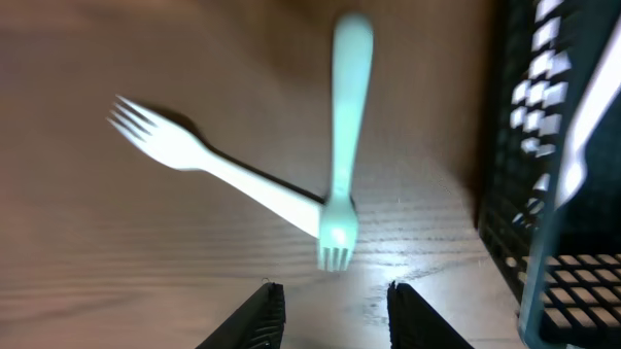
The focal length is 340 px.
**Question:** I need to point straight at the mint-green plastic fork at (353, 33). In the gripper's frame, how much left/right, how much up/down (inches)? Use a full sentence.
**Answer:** To line the gripper up with the mint-green plastic fork at (353, 33) in its own frame, it should move 0.5 inches to the right and 2.6 inches up.

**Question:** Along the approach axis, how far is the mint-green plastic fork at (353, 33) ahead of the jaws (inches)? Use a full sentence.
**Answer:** The forward offset of the mint-green plastic fork at (353, 33) from the gripper's fingertips along the approach axis is 5.4 inches.

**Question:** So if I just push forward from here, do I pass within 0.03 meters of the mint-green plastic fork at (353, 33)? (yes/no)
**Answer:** No

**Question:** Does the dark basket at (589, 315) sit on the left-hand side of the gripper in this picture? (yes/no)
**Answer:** No

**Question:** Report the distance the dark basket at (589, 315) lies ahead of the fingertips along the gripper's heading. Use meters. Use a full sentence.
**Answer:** The axial distance from the jaws to the dark basket at (589, 315) is 0.050 meters.

